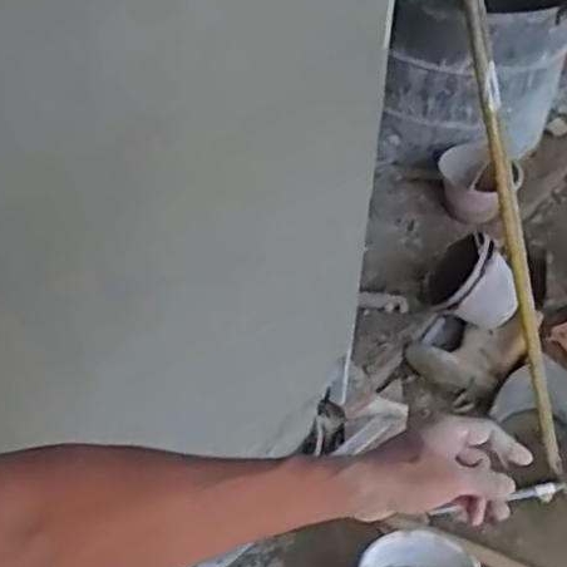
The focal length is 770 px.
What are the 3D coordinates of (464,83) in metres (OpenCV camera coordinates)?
(0.513, -0.565, 2.136)

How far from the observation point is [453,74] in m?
2.120

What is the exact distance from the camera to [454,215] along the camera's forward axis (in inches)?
87.30

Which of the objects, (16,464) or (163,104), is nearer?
(16,464)

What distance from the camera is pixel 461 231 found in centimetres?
221.9

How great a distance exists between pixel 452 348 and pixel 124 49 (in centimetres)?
148.2

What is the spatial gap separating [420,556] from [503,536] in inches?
12.15

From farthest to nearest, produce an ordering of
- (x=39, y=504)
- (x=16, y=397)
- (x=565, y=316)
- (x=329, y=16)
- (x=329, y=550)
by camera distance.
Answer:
(x=565, y=316), (x=329, y=550), (x=329, y=16), (x=16, y=397), (x=39, y=504)

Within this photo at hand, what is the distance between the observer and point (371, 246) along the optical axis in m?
2.211

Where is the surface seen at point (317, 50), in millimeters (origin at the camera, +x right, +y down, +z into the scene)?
(59, -386, 1276)

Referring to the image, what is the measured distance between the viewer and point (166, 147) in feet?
2.598

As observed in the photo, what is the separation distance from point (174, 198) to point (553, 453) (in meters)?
1.218

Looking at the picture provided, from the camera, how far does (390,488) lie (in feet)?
1.866

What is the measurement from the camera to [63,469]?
1.601 ft

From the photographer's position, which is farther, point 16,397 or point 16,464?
point 16,397

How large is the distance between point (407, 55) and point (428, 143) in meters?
0.293

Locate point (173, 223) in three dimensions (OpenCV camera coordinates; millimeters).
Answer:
(-121, -67, 874)

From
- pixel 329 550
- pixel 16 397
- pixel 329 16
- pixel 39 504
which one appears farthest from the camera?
pixel 329 550

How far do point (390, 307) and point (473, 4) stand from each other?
3.067 feet

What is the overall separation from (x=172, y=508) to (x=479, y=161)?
185.9 cm

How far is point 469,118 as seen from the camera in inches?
86.56

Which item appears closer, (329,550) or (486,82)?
(486,82)

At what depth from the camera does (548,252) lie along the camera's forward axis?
2179 mm
